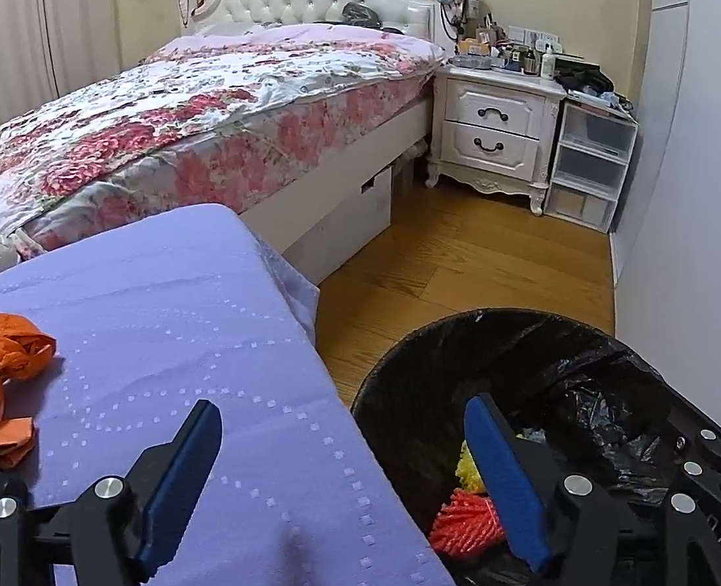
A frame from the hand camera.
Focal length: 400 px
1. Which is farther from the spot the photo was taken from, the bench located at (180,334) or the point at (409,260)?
The point at (409,260)
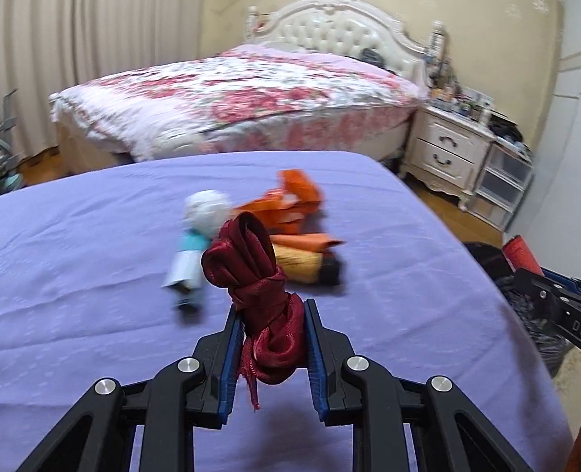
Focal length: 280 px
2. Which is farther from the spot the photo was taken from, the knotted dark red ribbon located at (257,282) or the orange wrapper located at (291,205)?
The orange wrapper
